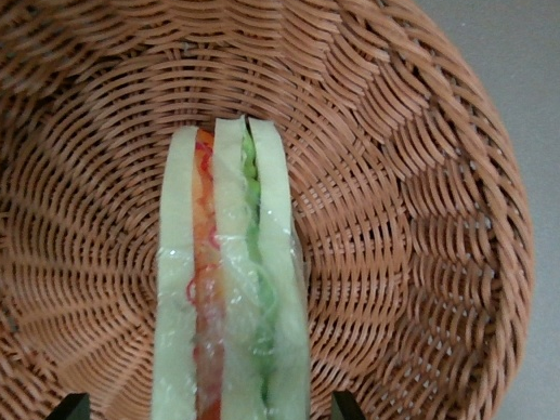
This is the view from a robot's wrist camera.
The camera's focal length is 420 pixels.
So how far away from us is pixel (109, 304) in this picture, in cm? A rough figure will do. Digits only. 23
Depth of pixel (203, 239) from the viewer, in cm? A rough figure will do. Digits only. 16
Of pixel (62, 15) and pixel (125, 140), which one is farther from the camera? pixel (125, 140)
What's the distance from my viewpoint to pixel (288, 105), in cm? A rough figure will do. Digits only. 21
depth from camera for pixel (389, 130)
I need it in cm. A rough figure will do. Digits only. 20
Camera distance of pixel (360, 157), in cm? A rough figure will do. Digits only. 21
